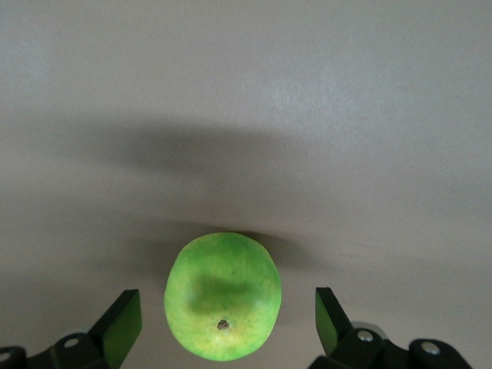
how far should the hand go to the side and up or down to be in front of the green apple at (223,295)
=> Left by 3 millimeters, down by 3 millimeters.
